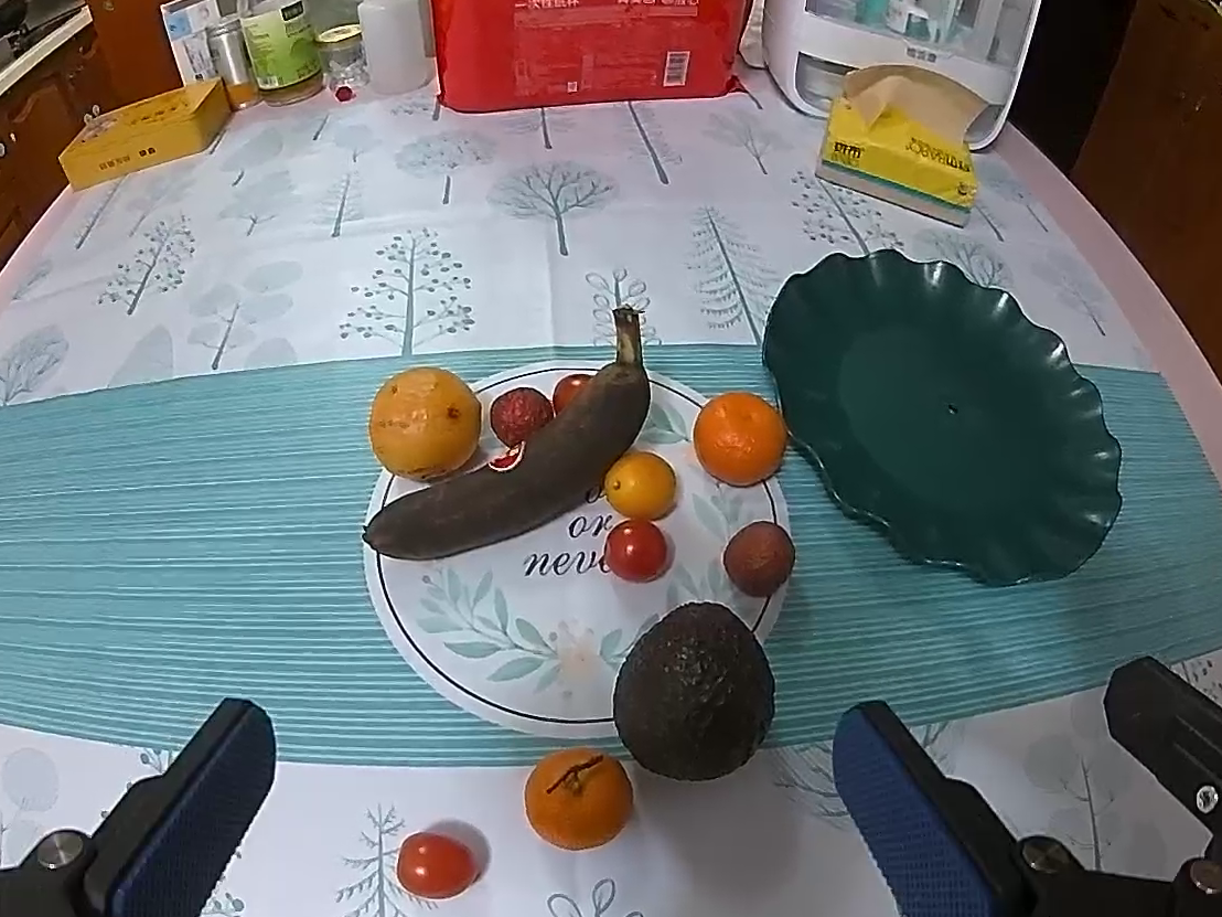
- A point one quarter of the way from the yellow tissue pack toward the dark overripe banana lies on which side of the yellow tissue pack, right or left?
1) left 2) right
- 1) left
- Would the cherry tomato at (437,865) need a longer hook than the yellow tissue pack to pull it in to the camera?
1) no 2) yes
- 1) no
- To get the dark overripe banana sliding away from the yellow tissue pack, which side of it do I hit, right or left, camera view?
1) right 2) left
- 1) right
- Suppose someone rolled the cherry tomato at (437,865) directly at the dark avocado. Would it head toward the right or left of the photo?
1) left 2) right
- 2) right
